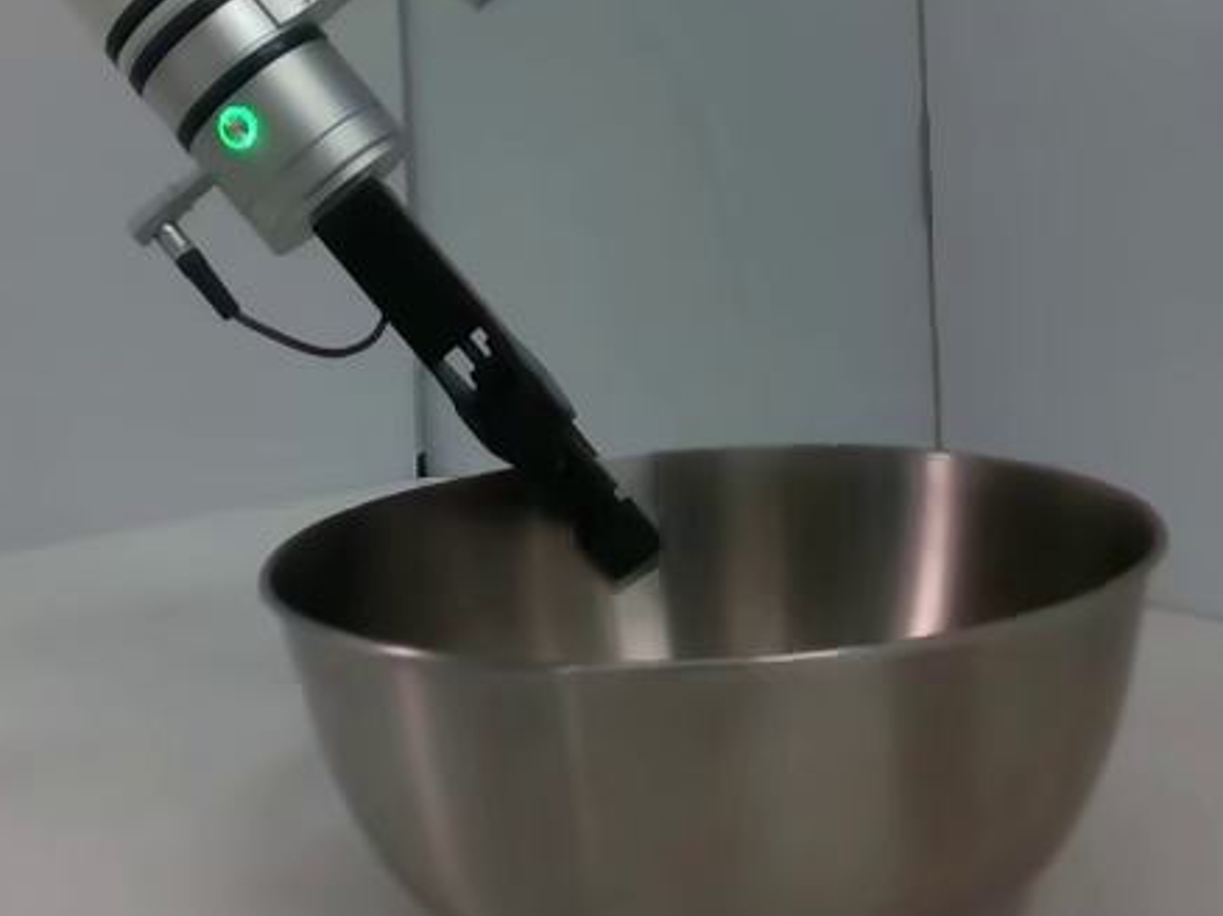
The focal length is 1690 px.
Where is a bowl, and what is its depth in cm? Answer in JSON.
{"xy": [830, 735], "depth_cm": 32.6}
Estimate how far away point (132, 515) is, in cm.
92.6
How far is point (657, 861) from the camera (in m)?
0.335
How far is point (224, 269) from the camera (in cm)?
95.6
